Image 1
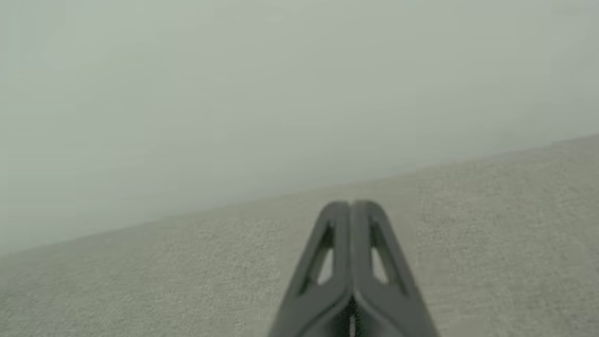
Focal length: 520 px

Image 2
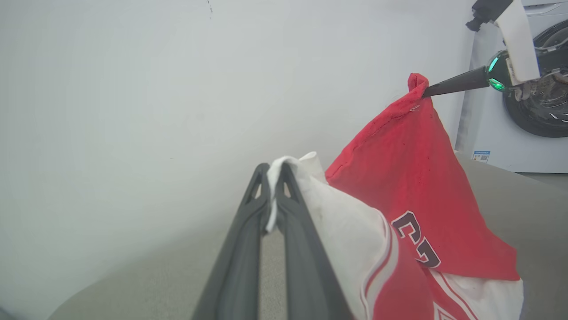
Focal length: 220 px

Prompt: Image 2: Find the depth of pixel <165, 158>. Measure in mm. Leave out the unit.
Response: 582

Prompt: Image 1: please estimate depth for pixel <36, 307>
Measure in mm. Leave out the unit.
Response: 416

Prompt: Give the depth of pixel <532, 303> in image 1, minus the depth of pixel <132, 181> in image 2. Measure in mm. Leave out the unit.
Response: -309

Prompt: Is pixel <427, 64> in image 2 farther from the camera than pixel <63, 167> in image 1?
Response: Yep.

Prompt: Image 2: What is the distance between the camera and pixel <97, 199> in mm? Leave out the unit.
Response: 549

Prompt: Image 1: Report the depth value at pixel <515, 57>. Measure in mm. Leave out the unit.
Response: 566

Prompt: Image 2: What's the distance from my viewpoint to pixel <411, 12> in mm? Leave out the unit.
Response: 739

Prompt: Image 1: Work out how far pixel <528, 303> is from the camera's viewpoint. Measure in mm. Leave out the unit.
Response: 262

